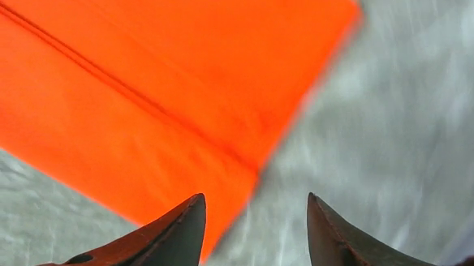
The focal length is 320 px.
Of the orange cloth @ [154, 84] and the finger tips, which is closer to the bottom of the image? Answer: The finger tips are closer to the bottom edge than the orange cloth @ [154, 84].
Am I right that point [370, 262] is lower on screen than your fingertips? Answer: Yes.
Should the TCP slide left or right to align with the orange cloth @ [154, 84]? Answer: Hmm, left.
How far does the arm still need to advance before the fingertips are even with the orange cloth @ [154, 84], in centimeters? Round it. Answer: About 11 centimeters.
